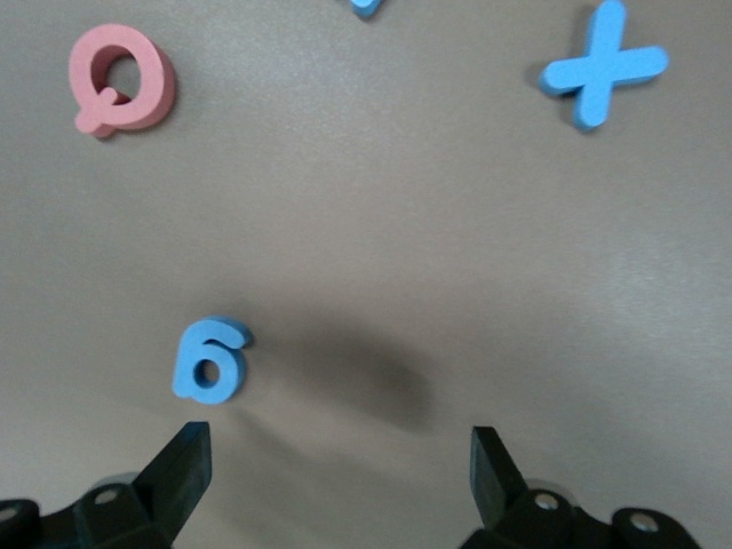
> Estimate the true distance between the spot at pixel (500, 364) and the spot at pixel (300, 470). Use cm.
8.8 centimetres
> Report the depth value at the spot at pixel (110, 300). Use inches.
6.5 inches
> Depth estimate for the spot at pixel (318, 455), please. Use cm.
17.3 centimetres
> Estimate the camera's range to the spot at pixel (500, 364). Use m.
0.164 metres
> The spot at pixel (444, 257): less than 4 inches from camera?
No
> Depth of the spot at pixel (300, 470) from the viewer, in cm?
17.5 centimetres
